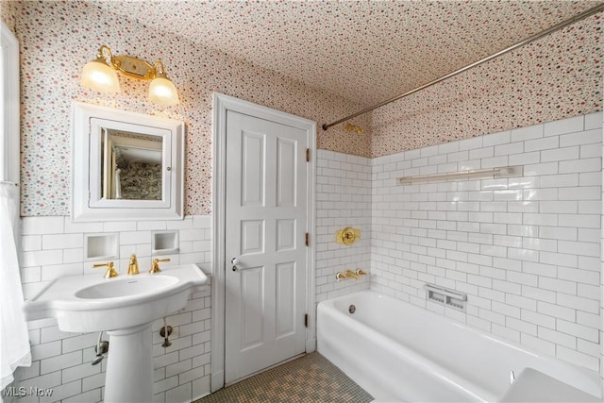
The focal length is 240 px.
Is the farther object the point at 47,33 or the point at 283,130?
the point at 283,130

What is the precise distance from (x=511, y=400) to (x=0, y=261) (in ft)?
7.97

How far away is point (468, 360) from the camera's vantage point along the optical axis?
1752 mm

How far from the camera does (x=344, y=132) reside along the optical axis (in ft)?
8.02

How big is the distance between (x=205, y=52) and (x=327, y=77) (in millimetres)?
974

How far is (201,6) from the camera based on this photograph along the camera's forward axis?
1.36m

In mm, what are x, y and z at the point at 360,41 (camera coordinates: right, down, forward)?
(391, -1075, 1608)

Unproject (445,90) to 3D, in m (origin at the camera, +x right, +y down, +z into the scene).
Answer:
(1.21, -0.94, 2.01)

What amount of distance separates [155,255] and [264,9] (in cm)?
163

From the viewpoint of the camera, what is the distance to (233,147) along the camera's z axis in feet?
5.95

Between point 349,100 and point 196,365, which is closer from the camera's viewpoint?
point 196,365

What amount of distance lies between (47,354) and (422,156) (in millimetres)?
2897

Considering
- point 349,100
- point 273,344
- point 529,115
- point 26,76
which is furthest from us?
point 349,100

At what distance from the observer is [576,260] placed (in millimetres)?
1402

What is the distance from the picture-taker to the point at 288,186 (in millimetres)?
2082

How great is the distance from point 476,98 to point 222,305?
2.48 metres

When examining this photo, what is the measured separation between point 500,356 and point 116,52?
10.3 ft

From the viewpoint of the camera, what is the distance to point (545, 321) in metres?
1.51

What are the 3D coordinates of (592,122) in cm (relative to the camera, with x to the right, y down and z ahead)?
(166, -45, 136)

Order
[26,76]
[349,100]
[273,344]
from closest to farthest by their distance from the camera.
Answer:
[26,76] → [273,344] → [349,100]

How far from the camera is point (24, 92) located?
122 cm

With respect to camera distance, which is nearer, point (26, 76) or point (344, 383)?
point (26, 76)

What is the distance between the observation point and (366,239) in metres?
2.60
